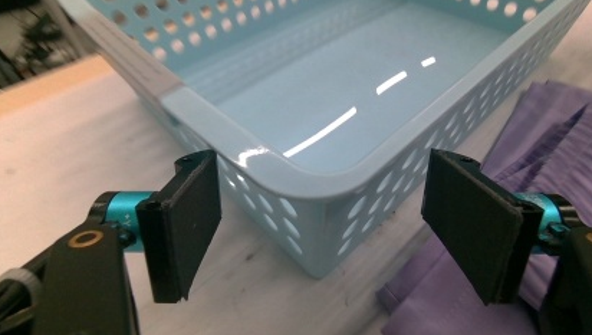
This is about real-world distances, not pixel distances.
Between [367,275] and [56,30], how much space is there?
2108 mm

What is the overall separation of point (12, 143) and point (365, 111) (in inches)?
9.31

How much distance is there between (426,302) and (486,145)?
12.4 cm

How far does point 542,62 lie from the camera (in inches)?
9.67

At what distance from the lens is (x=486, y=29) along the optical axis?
0.272 meters

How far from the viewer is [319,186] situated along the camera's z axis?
0.070 metres

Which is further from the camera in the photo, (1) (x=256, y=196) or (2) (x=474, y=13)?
(2) (x=474, y=13)

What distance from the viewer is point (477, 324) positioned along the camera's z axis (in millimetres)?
119

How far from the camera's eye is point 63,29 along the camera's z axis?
126.8 cm

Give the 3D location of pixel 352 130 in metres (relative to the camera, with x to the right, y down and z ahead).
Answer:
(0.036, -0.024, 0.197)

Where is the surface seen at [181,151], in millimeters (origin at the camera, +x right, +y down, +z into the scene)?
(-71, -10, 193)

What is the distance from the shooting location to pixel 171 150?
0.195m

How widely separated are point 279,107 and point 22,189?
6.36 inches

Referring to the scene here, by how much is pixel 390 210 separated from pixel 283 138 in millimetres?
78

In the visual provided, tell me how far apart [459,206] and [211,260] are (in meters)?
0.110

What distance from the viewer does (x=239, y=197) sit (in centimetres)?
15.0

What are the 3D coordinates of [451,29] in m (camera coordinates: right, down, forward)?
(0.138, -0.122, 0.274)

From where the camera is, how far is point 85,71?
28.1 cm

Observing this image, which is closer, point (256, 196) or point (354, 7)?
point (256, 196)

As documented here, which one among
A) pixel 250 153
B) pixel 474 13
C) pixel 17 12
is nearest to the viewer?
pixel 250 153

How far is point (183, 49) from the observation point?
0.237 m

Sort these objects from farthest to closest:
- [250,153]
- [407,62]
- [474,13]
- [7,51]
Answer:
1. [7,51]
2. [474,13]
3. [407,62]
4. [250,153]

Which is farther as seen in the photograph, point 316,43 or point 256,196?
point 316,43
